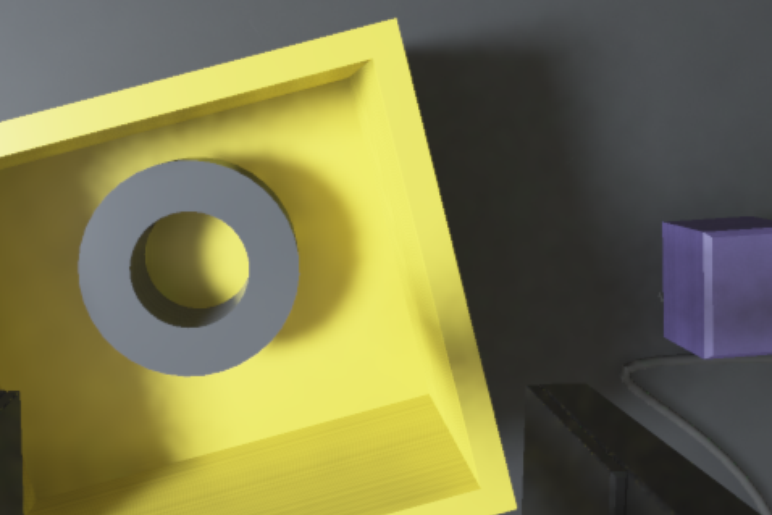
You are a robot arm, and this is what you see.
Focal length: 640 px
The up/down offset of the block at (732, 286) from the tool axis, in the gripper's frame, is 1.0 centimeters up.
Before approaching the roll of tape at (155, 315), the arm must first move 3.3 centimeters to the left and 0.2 centimeters up.
Seen from the wrist camera, the block at (732, 286) is offset from the fingertips by 12.6 centimeters to the right.
The Euclidean distance from the gripper fingertips to the bin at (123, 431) is 10.8 centimeters.
